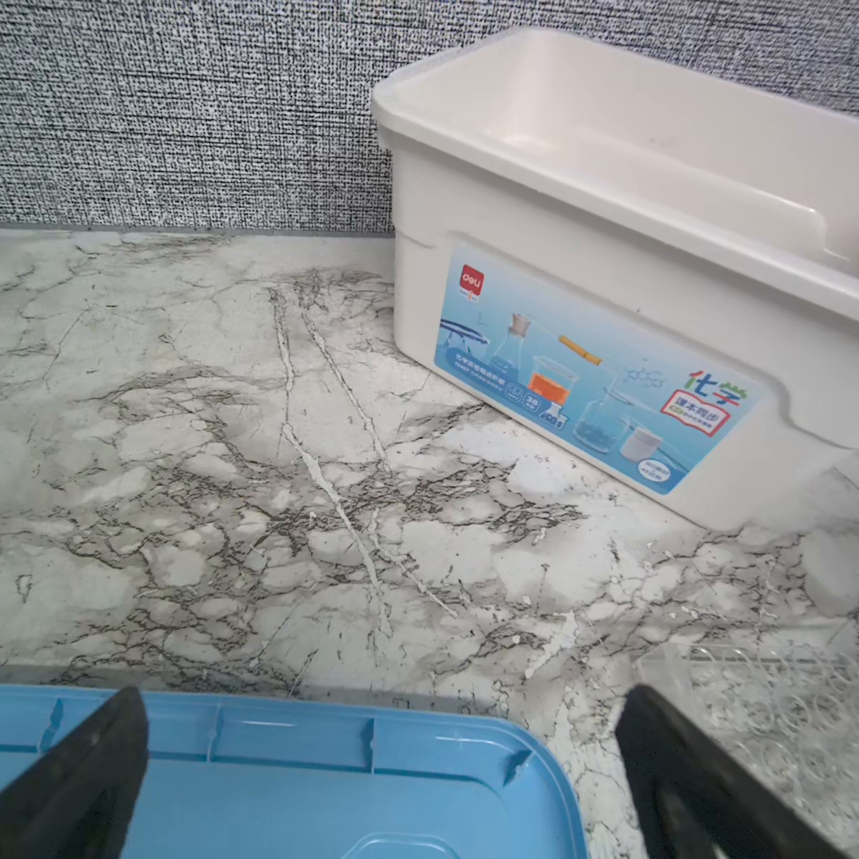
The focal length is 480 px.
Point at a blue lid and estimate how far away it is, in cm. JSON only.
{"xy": [277, 779], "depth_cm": 21.6}
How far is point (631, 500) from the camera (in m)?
0.332
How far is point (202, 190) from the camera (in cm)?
49.8
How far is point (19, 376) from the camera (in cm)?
35.0
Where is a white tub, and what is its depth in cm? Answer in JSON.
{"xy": [711, 234], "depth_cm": 20.3}
